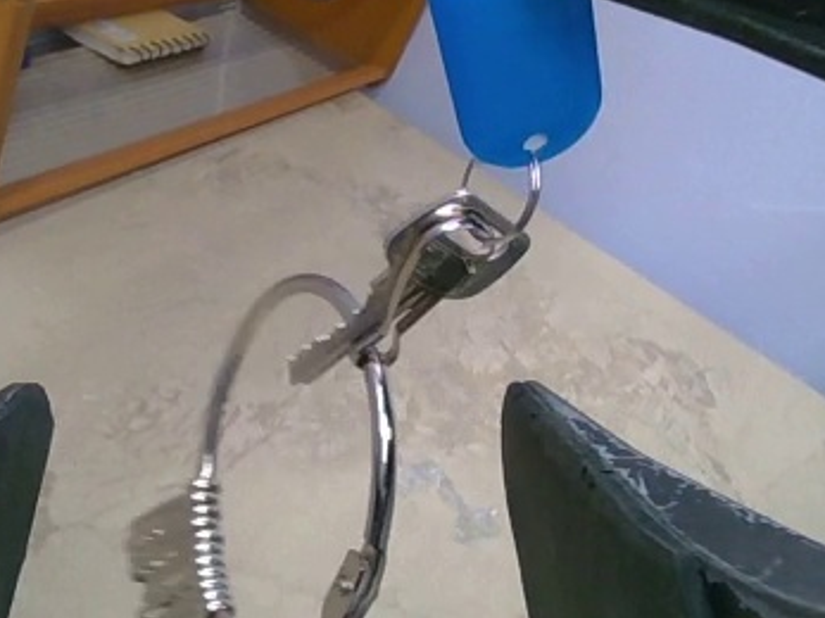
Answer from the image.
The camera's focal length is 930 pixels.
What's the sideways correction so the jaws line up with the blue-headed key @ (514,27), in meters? right by 0.035 meters
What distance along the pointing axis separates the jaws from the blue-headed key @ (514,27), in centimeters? 2.6 centimeters
